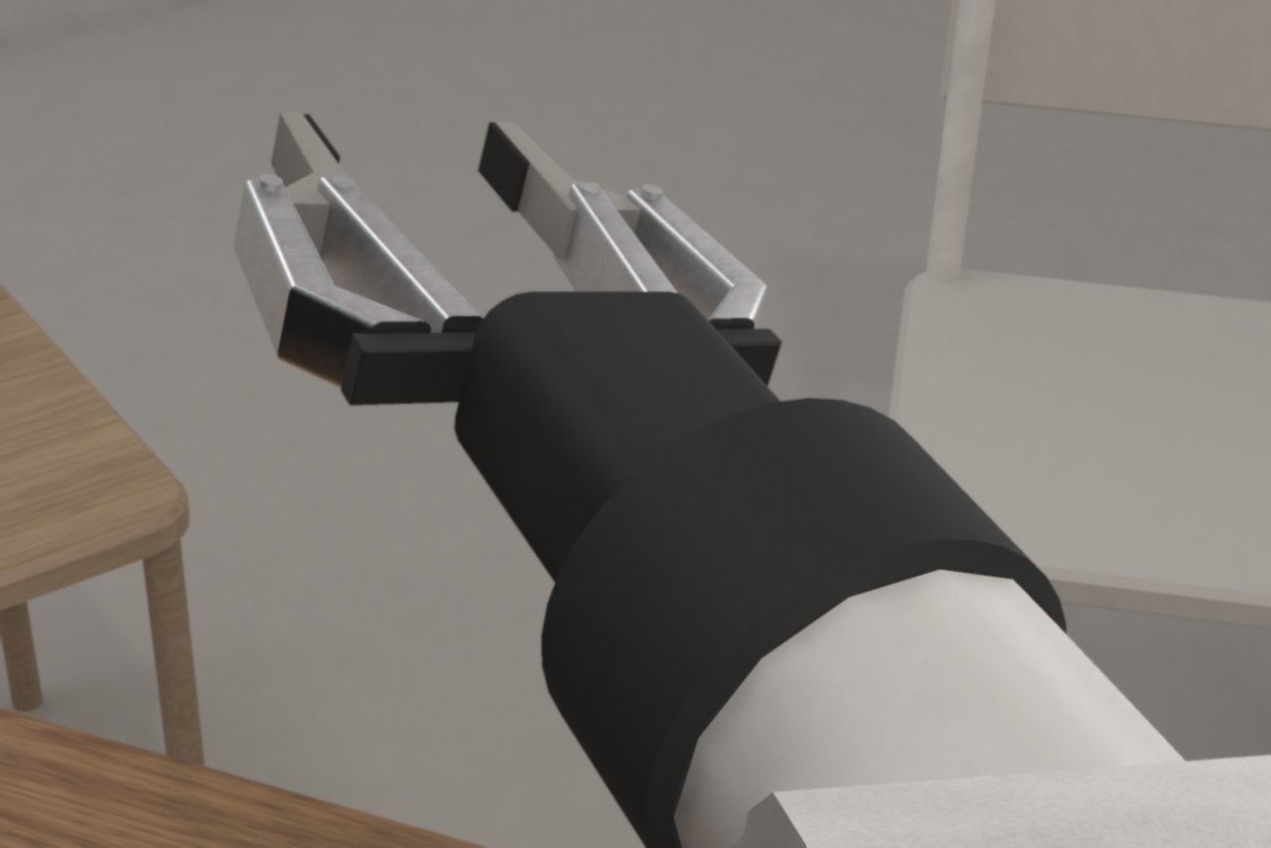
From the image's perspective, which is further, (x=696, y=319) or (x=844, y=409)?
(x=696, y=319)

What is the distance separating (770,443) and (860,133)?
281.8cm

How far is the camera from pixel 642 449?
346 millimetres

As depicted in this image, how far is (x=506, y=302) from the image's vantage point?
0.381m

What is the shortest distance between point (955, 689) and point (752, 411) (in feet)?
0.203

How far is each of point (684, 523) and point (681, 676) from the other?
0.024 meters

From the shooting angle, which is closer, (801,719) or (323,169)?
(801,719)

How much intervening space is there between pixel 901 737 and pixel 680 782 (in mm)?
38

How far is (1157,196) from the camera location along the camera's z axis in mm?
2959

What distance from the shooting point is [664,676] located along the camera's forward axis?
1.003ft

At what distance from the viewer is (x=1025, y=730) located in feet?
0.916

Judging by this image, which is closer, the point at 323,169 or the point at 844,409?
the point at 844,409

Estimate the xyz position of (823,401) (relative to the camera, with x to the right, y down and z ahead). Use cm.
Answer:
(2.9, -0.3, 33.4)

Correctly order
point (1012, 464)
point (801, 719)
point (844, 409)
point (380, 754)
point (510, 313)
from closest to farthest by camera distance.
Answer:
point (801, 719) → point (844, 409) → point (510, 313) → point (1012, 464) → point (380, 754)

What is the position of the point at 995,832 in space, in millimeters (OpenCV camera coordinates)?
(42, 48, 252)

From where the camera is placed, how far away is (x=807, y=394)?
2516mm

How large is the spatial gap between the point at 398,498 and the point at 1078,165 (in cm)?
121.2

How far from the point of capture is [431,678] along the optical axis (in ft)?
6.815

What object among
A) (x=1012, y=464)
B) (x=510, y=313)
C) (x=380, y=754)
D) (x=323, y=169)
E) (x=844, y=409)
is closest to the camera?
(x=844, y=409)

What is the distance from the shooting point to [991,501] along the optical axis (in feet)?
5.110

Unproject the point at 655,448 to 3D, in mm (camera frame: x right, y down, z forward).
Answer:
(3, 4, 346)

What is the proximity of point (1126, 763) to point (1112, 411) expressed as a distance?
1420 mm

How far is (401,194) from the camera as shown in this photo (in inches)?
114.02
